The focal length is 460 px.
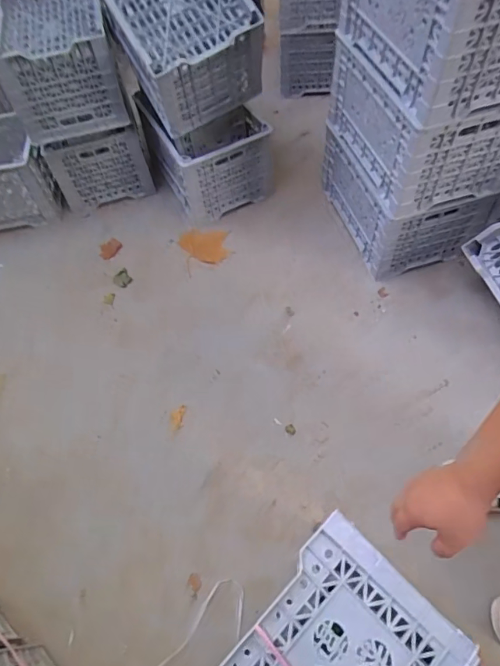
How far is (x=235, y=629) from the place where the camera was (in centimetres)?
84.9

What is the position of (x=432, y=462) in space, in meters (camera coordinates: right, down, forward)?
(0.385, 0.274, 0.988)

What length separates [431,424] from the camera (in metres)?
1.034

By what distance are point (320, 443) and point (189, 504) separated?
31.2 cm

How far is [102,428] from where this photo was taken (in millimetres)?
1069

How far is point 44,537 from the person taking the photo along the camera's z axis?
94.2cm

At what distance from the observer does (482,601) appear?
0.868 metres

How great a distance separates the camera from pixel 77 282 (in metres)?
1.286

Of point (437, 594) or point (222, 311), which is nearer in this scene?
point (437, 594)

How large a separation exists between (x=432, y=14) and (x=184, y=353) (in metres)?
0.848

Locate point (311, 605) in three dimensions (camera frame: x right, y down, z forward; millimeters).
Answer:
(84, 375, 644)

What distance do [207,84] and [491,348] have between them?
935 millimetres

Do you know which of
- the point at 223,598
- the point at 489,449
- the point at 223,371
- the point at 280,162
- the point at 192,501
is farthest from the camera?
the point at 280,162

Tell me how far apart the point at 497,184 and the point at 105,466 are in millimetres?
1084

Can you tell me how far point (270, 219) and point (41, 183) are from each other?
709mm

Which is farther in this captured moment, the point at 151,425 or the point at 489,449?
the point at 151,425

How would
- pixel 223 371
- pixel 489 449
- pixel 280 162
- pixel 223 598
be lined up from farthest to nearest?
1. pixel 280 162
2. pixel 223 371
3. pixel 223 598
4. pixel 489 449

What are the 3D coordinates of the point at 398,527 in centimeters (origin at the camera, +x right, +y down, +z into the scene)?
(16.9, 22.2, 53.3)

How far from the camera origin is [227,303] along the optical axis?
1.233 meters

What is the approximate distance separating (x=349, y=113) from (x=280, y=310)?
1.705 feet

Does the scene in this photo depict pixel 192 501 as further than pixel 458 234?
No

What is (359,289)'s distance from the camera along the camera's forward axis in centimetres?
122.5

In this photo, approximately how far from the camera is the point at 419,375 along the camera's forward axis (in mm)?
1092
